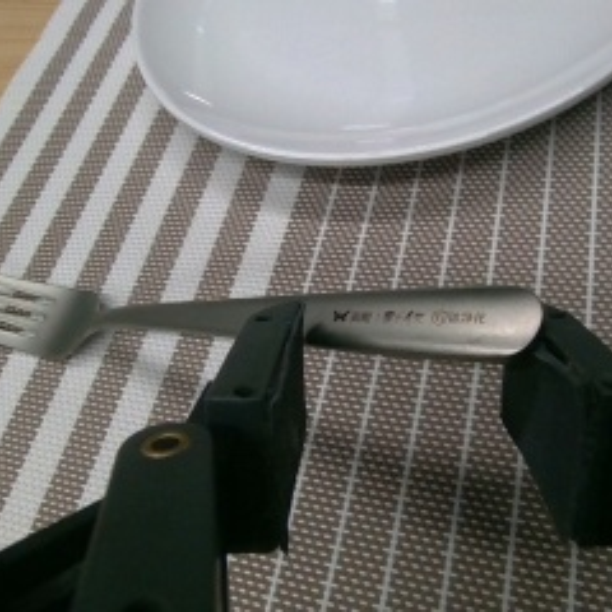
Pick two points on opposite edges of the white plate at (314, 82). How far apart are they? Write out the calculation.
True span ≈ 14.4 cm
Opposite edges: (149, 82), (603, 82)
Span in the image = 603 − 149 = 454 px
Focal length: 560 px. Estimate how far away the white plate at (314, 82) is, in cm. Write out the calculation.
Depth = focal length × true span / span in the image = 560 × 14.4 / 454 = 17.8 cm
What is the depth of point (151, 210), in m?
0.190
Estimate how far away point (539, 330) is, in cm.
8.5
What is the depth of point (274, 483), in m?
0.074
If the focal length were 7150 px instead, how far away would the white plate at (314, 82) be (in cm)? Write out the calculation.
Depth = focal length × true span / span in the image = 7150 × 14.4 / 454 = 226.8 cm
